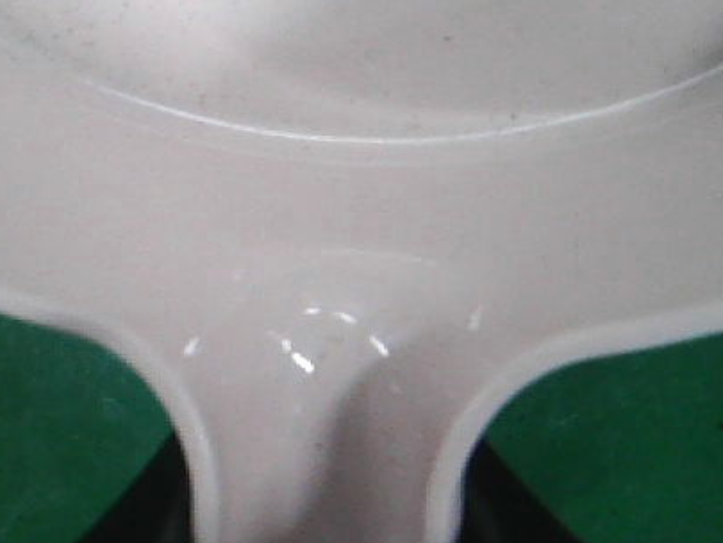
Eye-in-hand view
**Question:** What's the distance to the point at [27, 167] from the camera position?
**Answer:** 12.4 cm

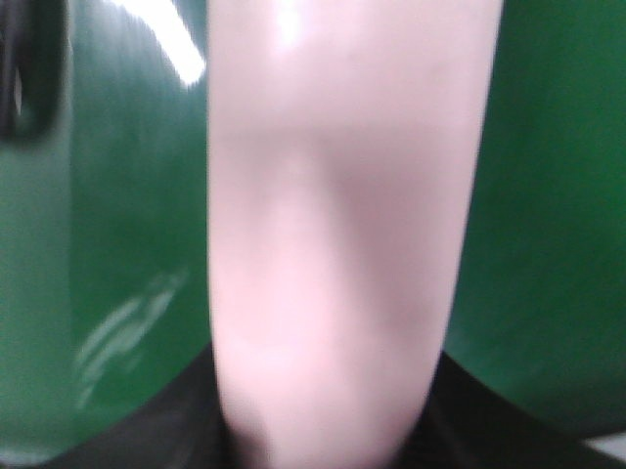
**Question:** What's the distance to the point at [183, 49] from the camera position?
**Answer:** 18.1 cm

